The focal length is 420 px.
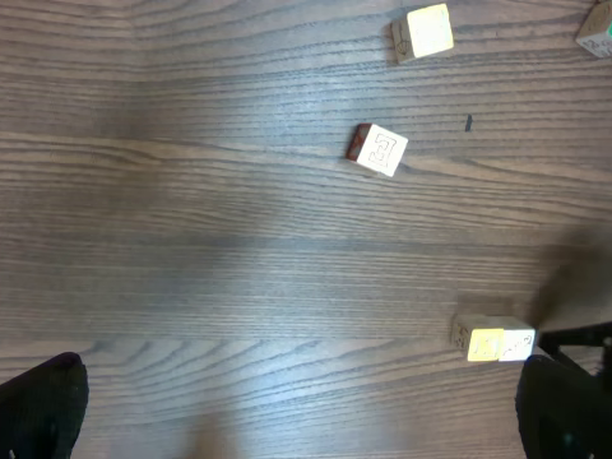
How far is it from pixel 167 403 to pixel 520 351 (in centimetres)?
31.1

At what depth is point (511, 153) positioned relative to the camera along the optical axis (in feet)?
1.155

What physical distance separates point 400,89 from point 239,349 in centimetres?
25.1

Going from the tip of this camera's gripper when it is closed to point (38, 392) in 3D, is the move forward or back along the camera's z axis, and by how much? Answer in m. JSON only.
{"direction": "back", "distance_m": 0.020}

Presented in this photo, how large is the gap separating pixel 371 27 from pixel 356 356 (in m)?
0.273

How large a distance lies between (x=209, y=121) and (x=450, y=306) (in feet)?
0.861

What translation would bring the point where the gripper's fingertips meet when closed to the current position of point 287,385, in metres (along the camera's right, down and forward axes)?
(-0.014, 0.106, 0.275)

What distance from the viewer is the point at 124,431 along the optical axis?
0.355 metres

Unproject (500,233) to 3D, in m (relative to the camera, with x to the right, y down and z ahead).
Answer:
(0.172, 0.004, 0.369)

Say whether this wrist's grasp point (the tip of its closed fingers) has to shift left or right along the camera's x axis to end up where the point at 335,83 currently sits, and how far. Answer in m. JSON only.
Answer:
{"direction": "right", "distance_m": 0.026}

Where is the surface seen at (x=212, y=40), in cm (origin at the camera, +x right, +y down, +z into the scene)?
(-6.7, -13.5, 29.3)

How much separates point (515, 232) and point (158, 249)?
30.6cm

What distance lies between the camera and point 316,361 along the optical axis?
36.9cm

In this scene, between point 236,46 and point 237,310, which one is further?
point 237,310

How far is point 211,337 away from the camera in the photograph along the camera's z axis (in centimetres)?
34.7

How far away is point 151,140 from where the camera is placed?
0.991 feet

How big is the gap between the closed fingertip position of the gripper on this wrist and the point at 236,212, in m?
0.240

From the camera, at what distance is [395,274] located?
361mm

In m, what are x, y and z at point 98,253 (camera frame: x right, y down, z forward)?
(-0.160, 0.018, 0.315)

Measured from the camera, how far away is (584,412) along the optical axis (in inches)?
2.87

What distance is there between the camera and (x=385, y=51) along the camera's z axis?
315mm

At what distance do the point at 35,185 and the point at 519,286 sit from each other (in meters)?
0.414

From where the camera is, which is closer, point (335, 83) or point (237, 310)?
point (335, 83)

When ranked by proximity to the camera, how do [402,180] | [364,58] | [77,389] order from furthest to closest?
[402,180] > [364,58] > [77,389]

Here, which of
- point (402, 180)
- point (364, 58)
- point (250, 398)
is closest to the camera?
point (364, 58)

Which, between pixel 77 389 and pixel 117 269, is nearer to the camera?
pixel 77 389

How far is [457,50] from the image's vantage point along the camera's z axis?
0.324 meters
